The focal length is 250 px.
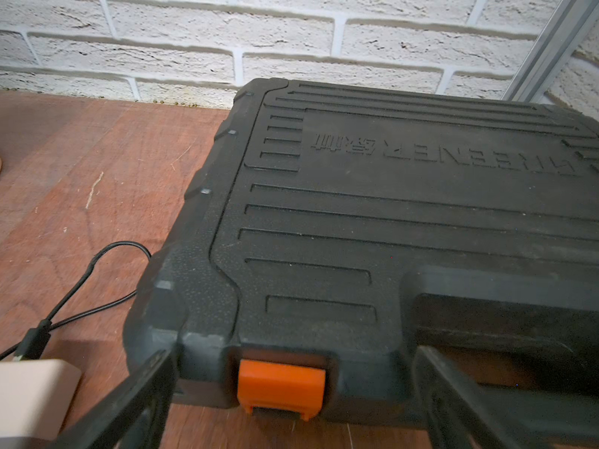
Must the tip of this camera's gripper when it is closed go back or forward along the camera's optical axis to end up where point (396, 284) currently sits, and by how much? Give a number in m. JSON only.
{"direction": "forward", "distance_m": 0.022}

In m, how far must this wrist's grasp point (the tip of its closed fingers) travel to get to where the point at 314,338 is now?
0.011

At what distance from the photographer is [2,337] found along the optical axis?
0.537 ft

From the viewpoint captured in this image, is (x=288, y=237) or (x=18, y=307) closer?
(x=288, y=237)

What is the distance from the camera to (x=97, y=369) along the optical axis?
0.155m

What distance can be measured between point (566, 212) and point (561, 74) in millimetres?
322

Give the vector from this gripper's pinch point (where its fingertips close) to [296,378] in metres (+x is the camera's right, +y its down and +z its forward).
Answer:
(-0.001, 0.006, 0.002)

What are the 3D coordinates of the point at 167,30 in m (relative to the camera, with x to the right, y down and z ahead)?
(-0.184, -0.251, 0.344)

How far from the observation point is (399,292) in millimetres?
115

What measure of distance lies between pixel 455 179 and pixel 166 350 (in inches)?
7.39

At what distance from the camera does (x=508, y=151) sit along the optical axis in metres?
0.200

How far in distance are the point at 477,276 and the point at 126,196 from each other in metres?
0.296

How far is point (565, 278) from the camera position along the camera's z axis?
0.125 m

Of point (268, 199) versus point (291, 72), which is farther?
point (291, 72)

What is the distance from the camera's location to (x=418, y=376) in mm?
95

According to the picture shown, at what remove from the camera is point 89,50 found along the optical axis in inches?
13.96

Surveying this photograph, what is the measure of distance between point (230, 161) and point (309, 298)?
0.108 meters

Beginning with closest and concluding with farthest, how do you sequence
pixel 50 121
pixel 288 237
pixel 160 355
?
pixel 160 355, pixel 288 237, pixel 50 121

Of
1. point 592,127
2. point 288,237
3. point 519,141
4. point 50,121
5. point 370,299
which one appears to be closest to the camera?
point 370,299

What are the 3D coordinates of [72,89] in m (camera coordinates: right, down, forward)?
(-0.352, -0.194, 0.383)

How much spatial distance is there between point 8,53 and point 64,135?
0.168 m

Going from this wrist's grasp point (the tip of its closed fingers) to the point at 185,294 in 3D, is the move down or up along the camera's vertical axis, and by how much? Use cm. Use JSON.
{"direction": "up", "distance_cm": 2.2}

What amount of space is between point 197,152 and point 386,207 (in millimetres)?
247

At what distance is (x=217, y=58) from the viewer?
0.368 meters

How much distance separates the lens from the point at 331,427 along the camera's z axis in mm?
143

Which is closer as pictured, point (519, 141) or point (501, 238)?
point (501, 238)

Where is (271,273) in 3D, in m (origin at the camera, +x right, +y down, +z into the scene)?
(-0.013, 0.021, 0.118)
